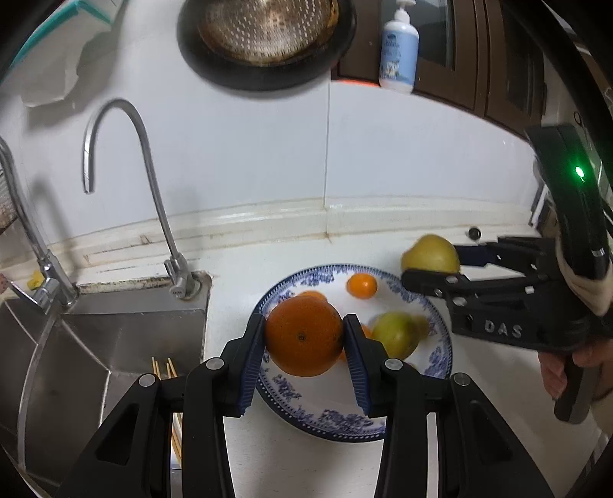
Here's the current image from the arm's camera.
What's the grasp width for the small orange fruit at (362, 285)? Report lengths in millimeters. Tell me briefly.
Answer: The small orange fruit at (362, 285) is roughly 37 mm across.
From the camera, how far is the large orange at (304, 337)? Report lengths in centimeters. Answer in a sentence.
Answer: The large orange at (304, 337) has a depth from the camera of 9.9 cm.
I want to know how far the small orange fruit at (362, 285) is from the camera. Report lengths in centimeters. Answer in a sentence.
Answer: The camera is separated from the small orange fruit at (362, 285) by 26.7 cm.
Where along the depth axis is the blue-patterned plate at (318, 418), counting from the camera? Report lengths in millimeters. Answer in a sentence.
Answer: Relative to the camera, the blue-patterned plate at (318, 418) sits at a depth of 161 mm.
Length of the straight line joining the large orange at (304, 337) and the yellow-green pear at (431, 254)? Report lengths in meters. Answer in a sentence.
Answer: Going straight from the large orange at (304, 337) to the yellow-green pear at (431, 254) covers 0.113 m.
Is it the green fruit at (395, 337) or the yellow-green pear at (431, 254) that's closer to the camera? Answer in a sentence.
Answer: Measured from the camera, the closer of the green fruit at (395, 337) and the yellow-green pear at (431, 254) is the yellow-green pear.
